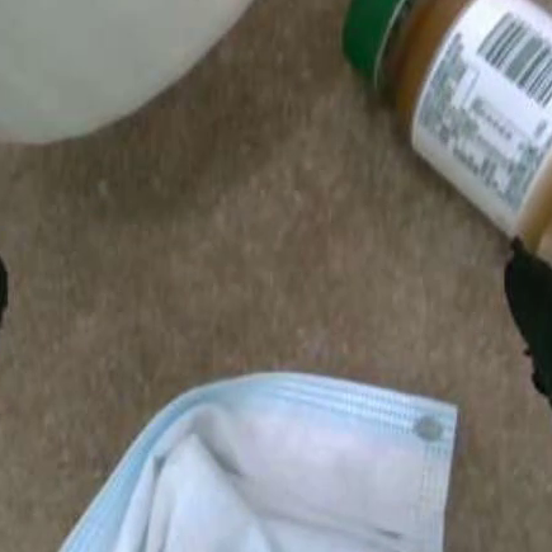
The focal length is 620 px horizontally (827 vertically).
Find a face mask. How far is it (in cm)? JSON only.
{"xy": [258, 543], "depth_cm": 17.9}
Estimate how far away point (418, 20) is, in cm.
21.1
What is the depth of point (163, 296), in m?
0.26
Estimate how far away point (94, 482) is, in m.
0.24
